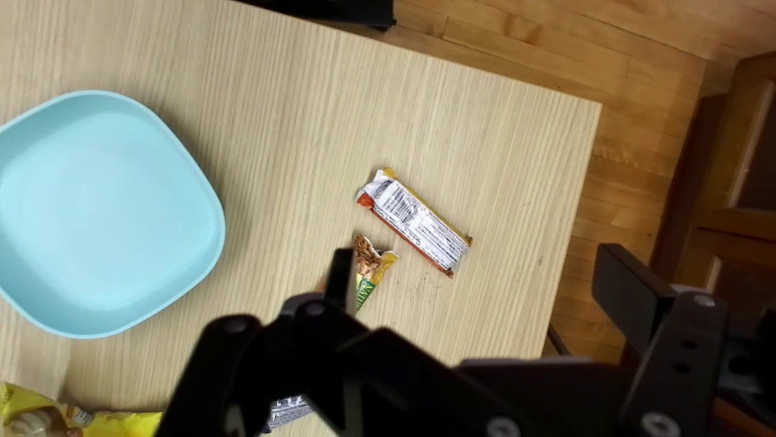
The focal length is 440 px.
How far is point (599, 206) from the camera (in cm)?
126.9
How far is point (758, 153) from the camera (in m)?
1.06
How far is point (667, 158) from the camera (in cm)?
128.5
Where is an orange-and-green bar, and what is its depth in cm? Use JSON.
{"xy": [367, 270], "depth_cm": 41.5}
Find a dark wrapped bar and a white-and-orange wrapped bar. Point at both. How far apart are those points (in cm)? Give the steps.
Dark wrapped bar: at (288, 412), depth ≈ 42.8 cm
White-and-orange wrapped bar: at (418, 221), depth ≈ 41.7 cm
Gap across the image ≈ 22.3 cm
Depth gap = 42.8 - 41.7 = 1.1 cm
Total distance = sqrt(gap across the image^2 + depth gap^2) = sqrt(22.3^2 + 1.1^2) = 22.3 cm
